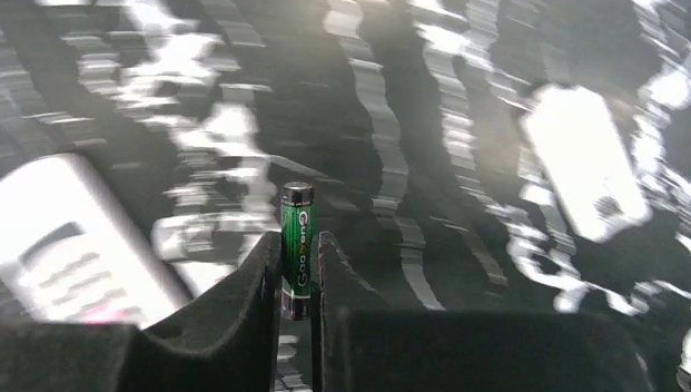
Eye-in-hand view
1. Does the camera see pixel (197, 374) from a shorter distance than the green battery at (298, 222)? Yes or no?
Yes.
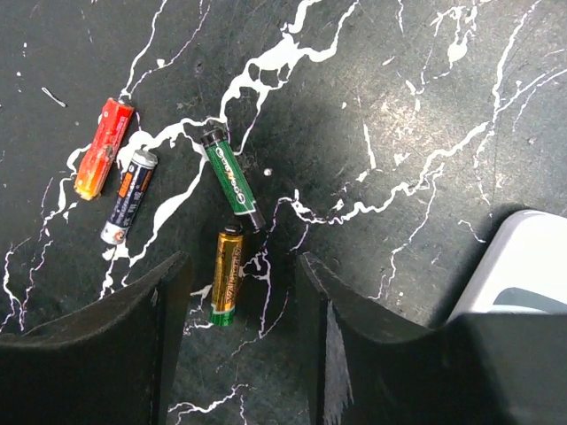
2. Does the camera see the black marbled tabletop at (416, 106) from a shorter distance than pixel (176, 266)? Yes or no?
No.
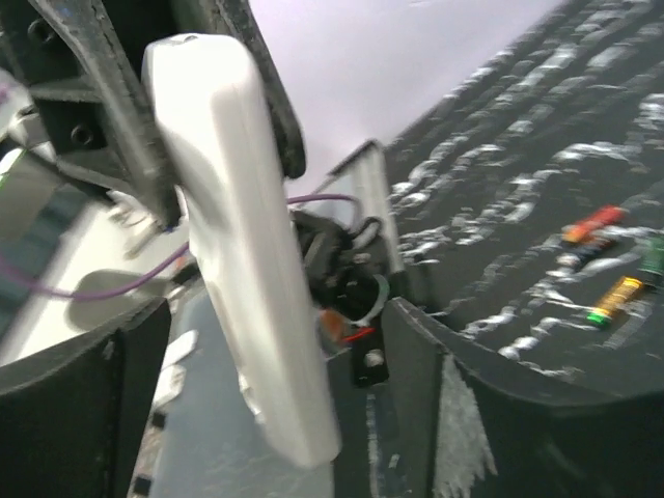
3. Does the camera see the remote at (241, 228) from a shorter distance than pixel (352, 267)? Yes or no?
Yes.
